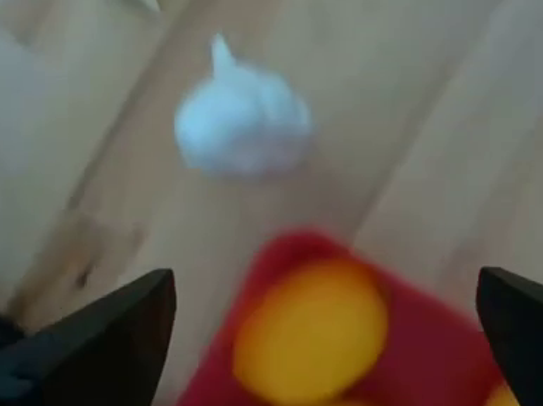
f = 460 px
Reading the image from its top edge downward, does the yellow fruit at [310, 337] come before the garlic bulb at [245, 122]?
no
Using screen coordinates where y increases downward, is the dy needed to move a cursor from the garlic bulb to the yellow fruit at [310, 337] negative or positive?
positive
